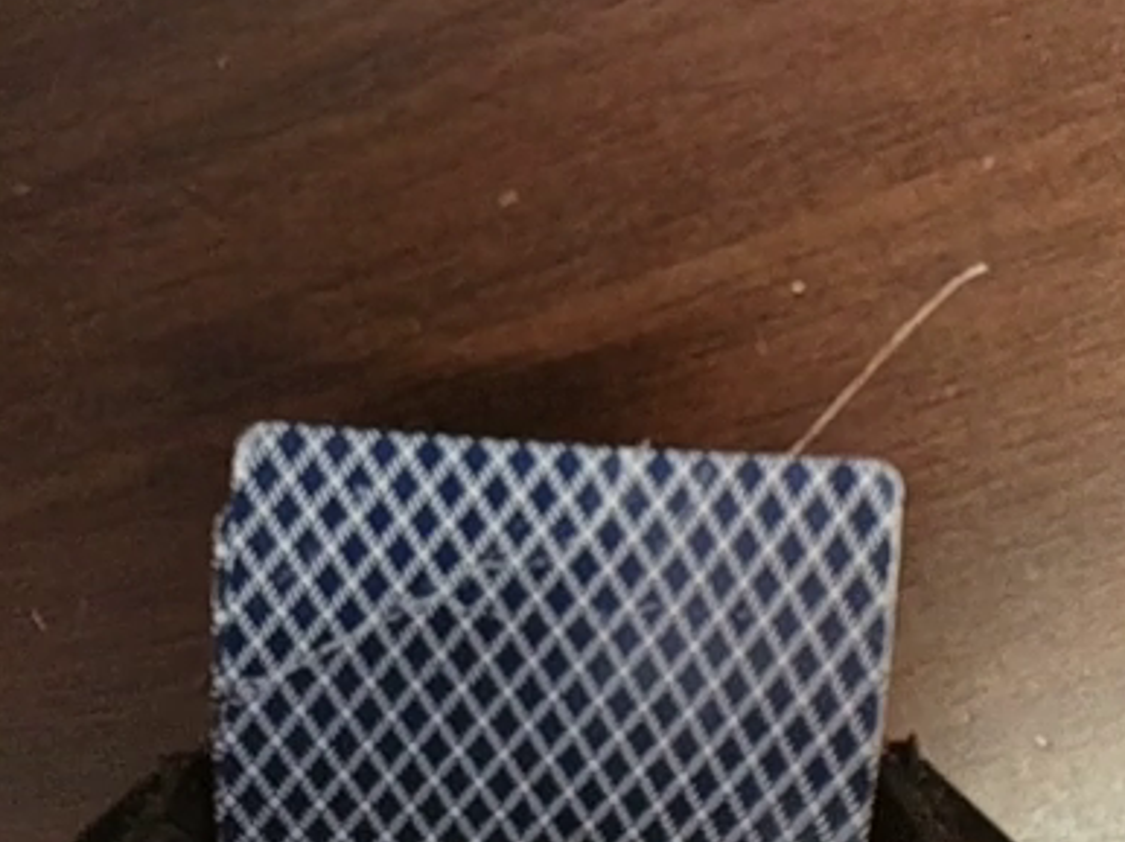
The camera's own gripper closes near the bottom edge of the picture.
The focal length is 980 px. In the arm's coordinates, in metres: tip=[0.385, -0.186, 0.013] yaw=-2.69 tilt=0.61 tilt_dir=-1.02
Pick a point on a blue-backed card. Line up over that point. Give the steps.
Blue-backed card: pixel (555, 703)
Spot straight below the gripper: (546, 808)
Offset right in the image ≈ 0.002 m
Offset up in the image ≈ 0.017 m
Image right, in the arm's axes = (cos(yaw), sin(yaw)) = (cos(-2.69), sin(-2.69)) = (-0.900, -0.436)
Image up, in the arm's axes = (-sin(yaw), cos(yaw)) = (0.436, -0.900)
Move = offset right × image right + offset up × image up = 0.002 × (-0.900, -0.436) + 0.017 × (0.436, -0.900) = (0.006, -0.016) m
Goal = tip + move = (0.385, -0.186) + (0.006, -0.016) = (0.391, -0.202) m
Distance to move = √(0.006² + (-0.016)²) = 0.017 m
Lined up before the move (within 0.02 m)? 0.017 < 0.02, so yes
